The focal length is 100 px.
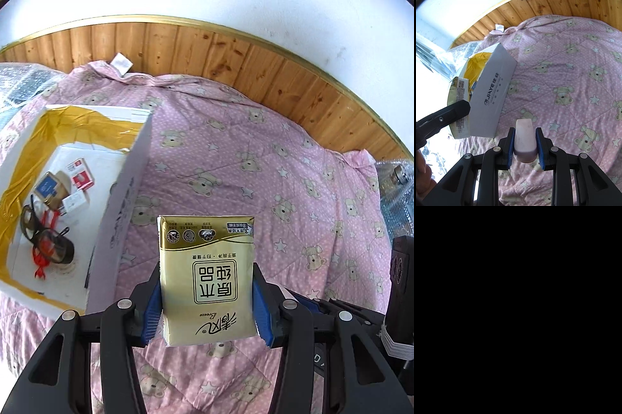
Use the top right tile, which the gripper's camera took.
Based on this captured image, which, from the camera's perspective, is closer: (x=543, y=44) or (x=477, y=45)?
(x=543, y=44)

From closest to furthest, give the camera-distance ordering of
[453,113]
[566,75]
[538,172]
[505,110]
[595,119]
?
[453,113] → [595,119] → [538,172] → [566,75] → [505,110]

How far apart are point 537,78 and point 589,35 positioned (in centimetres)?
29.2

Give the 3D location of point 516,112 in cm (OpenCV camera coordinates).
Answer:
(-0.9, 3.0, 30.1)

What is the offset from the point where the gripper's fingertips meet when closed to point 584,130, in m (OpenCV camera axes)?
(0.145, 0.027, 0.057)

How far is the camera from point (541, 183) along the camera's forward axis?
0.583 ft

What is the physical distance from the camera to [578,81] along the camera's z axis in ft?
0.751

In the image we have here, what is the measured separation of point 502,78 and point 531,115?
0.158m

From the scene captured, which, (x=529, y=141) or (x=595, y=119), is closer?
(x=529, y=141)

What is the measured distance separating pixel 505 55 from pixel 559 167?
345 millimetres

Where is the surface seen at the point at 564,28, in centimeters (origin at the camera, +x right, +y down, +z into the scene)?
(18.5, -31.9, 29.3)

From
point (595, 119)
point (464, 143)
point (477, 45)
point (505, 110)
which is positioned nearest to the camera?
point (595, 119)

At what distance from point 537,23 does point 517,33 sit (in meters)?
0.120

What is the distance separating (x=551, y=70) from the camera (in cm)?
28.6

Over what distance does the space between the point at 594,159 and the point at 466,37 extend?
44.06 inches

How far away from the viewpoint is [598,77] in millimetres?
198

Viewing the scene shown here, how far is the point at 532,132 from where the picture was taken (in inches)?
4.14

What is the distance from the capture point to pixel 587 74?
0.719 feet

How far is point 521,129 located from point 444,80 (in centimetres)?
123.8

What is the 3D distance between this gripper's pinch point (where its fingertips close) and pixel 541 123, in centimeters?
13.1

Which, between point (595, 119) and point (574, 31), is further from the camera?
point (574, 31)

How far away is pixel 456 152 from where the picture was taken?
0.421 metres

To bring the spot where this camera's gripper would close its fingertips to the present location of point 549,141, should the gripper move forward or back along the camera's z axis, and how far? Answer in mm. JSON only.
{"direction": "back", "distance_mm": 38}

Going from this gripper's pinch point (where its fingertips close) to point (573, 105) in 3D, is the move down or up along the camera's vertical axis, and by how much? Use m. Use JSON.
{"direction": "up", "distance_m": 0.033}

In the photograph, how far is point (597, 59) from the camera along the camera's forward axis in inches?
8.23

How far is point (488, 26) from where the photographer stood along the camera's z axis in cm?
49.7

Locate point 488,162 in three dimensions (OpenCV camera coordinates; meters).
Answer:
(-0.024, 0.044, 0.061)
